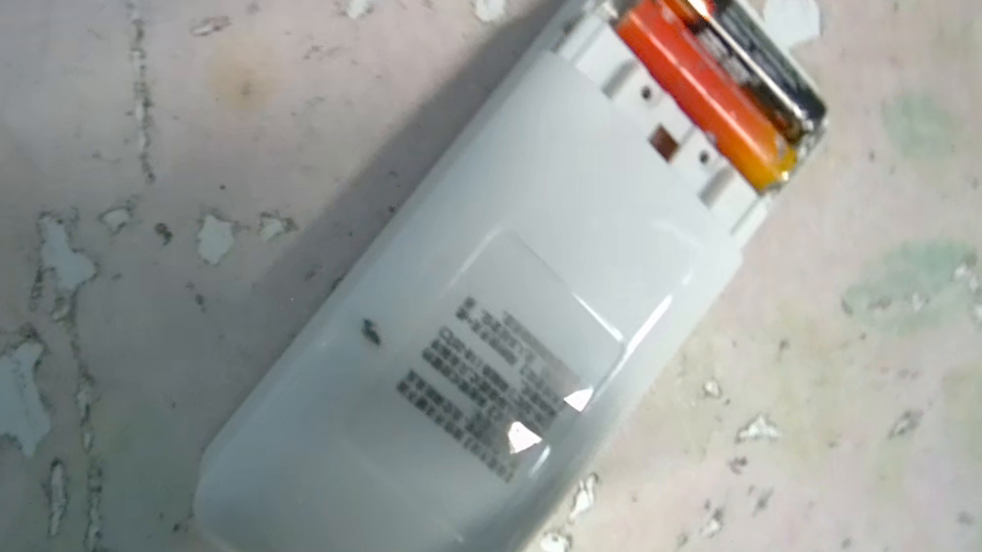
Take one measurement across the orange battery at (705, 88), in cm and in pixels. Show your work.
Actual size ~ 4.2 cm
Edge pixels: (635, 2), (780, 179)
Apparent size = sqrt((780 - 635)**2 + (179 - 2)**2) = 229 px
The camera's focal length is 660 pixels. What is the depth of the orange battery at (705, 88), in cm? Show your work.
Distance from the camera = focal length * actual size / apparent size = 660 * 4.2 / 229 = 12.1 cm
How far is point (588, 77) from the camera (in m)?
0.112
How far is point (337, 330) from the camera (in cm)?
10.5
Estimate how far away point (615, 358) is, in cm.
11.6
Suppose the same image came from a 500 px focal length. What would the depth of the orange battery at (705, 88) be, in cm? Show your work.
Distance from the camera = focal length * actual size / apparent size = 500 * 4.2 / 229 = 9.2 cm
